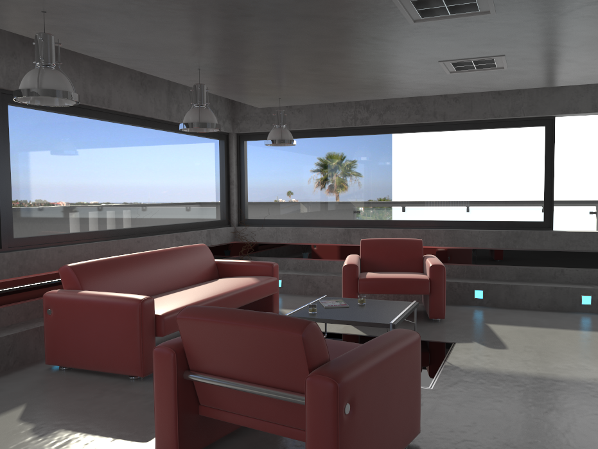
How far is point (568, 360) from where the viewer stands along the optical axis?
4.95m

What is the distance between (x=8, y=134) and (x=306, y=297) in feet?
14.3

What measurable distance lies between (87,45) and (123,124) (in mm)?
2491

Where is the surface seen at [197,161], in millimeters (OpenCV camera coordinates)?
(-1491, -925, 8413)

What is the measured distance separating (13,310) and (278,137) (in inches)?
134

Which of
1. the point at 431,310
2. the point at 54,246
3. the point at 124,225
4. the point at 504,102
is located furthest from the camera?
the point at 504,102

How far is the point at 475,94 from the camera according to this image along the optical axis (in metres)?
7.64

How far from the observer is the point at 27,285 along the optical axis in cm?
545

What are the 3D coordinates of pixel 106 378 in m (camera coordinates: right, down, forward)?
(-1.56, 1.25, 4.63)

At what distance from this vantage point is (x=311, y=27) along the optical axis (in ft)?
13.2

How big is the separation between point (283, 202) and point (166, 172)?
2.05 m

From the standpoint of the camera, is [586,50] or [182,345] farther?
[586,50]

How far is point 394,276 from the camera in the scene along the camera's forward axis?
6.53 metres

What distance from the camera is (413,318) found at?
21.9 ft

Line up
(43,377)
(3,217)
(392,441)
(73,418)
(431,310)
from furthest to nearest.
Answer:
(431,310)
(3,217)
(43,377)
(73,418)
(392,441)

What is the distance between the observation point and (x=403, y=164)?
8255 mm

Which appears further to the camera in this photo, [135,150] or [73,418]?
[135,150]

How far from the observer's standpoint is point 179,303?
5032mm

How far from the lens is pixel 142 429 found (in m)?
3.60

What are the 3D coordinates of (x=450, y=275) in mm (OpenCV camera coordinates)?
(2110, 715, 7886)

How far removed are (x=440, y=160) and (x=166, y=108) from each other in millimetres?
3823

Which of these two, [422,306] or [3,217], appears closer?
[3,217]

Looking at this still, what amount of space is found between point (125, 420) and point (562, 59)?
15.1 ft
